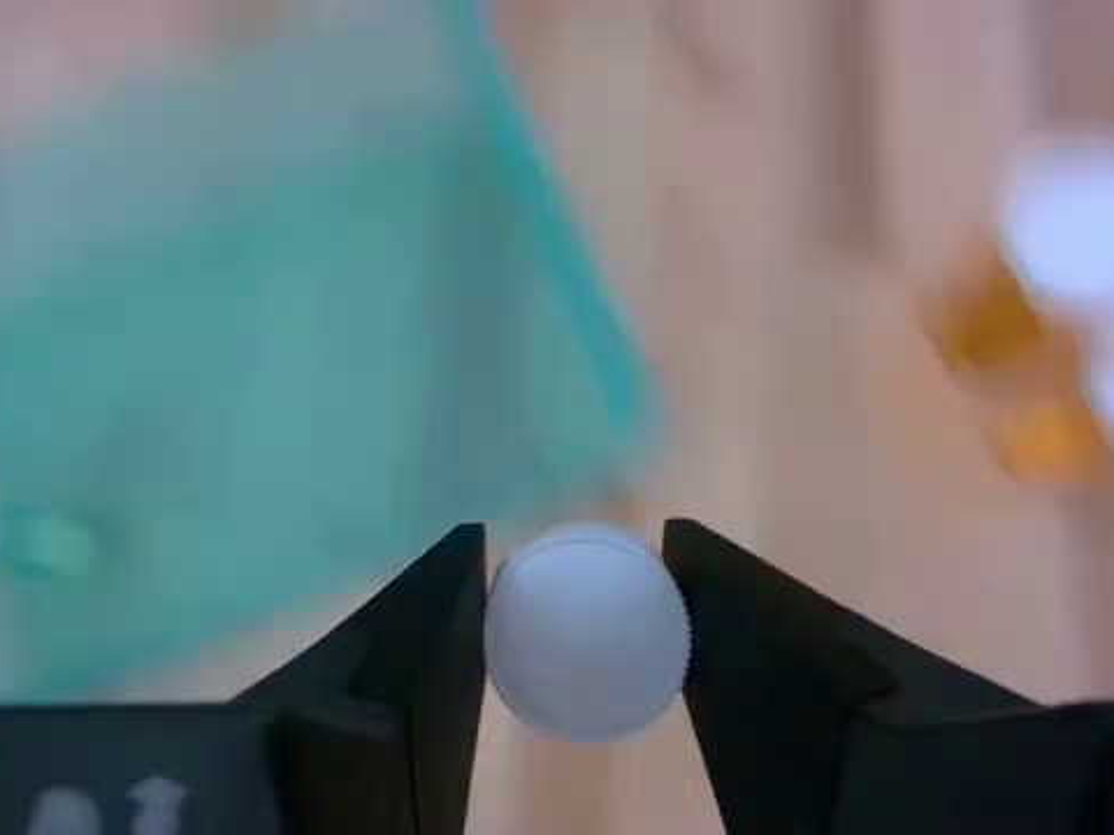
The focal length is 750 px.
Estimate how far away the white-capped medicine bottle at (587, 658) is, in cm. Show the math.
Actual span ≈ 2.6 cm
Endpoints: (587, 525), (587, 741)
Span in pixels = 741 - 525 = 216 px
Distance = focal length · actual span / span in pixels = 750 · 2.6 / 216 = 9.0 cm
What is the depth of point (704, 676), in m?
0.088
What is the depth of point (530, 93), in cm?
31.0
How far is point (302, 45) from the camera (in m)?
0.336
